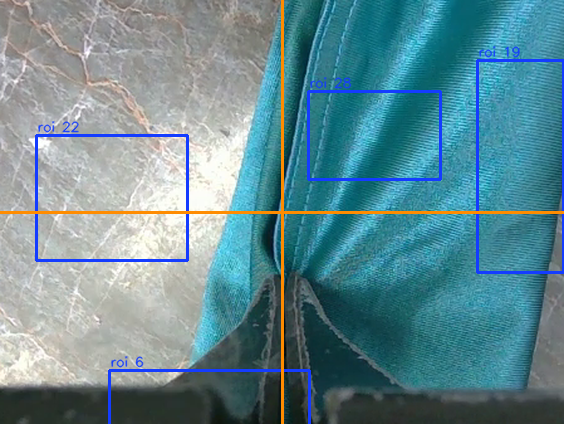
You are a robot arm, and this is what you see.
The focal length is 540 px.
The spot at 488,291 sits 14.1 centimetres from the camera.
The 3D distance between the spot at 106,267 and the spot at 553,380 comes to 13.3 centimetres.
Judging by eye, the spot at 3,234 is 17.7 centimetres from the camera.
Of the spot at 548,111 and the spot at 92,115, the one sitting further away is the spot at 92,115.
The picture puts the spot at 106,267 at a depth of 17.0 centimetres.
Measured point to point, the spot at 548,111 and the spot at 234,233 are 8.9 centimetres apart.
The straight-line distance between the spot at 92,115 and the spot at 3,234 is 5.0 centimetres.
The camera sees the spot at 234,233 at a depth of 15.6 centimetres.
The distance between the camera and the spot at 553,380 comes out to 14.2 centimetres.
